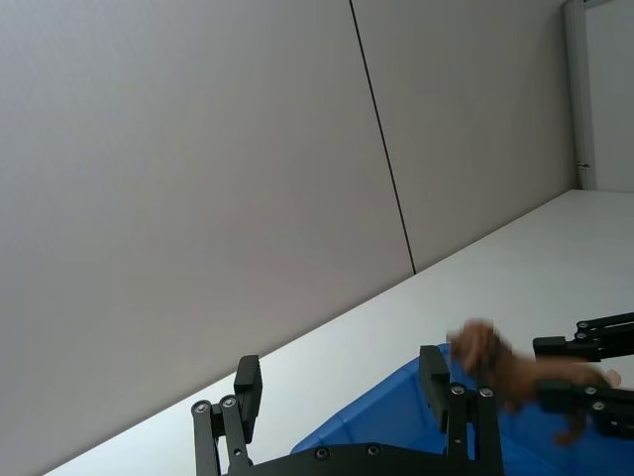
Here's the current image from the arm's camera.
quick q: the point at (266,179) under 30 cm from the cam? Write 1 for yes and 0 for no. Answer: 0
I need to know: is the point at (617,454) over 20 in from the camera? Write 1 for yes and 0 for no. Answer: 0
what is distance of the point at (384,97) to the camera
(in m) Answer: 0.582 m
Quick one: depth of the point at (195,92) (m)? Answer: 0.464 m
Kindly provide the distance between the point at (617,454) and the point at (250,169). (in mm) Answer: 442 mm
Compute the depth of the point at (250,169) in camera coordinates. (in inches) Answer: 20.0 in
